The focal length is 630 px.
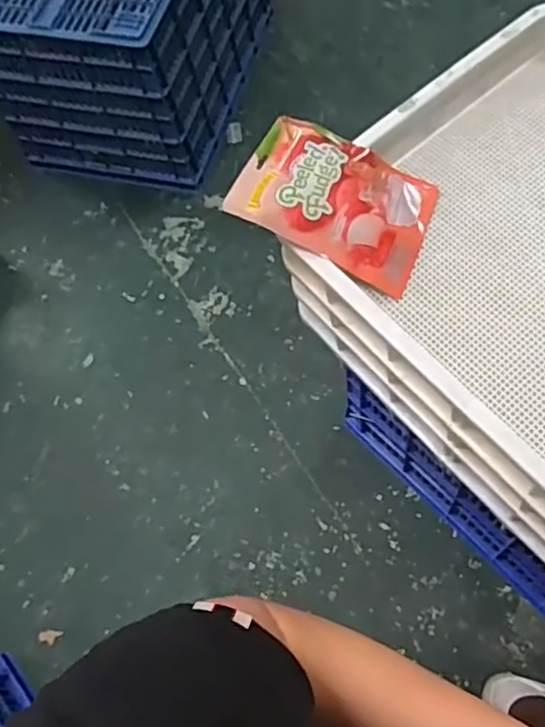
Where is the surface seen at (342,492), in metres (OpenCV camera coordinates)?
(0.140, 0.256, 1.230)

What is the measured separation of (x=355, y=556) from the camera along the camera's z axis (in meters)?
1.174

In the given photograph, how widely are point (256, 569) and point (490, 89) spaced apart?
0.886 meters

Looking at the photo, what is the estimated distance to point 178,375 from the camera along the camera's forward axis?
140.8 centimetres

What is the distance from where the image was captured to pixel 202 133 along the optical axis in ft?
5.266

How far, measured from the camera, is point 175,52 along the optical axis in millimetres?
1394

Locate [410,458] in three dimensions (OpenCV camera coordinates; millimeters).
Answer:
(249, 172, 1112)

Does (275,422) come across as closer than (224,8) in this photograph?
Yes

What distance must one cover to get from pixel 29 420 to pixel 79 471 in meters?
0.179

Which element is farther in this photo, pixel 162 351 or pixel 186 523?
pixel 162 351

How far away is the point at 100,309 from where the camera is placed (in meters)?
1.511

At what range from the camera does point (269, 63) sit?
5.819 feet

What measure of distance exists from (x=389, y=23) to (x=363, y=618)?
1.557 meters

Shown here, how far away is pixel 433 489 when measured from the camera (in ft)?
3.777

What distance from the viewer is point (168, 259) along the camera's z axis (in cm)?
154.5

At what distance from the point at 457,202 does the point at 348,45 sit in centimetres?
123.7

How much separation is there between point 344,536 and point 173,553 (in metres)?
0.332

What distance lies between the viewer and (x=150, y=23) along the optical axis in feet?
4.264

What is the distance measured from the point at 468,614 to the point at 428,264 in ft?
2.310

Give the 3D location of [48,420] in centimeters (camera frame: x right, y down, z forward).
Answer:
(-47.9, 12.7, 140.9)

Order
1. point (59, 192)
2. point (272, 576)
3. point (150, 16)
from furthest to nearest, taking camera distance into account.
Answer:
1. point (59, 192)
2. point (150, 16)
3. point (272, 576)

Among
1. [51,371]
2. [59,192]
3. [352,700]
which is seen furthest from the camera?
[59,192]

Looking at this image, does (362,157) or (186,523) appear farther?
(186,523)
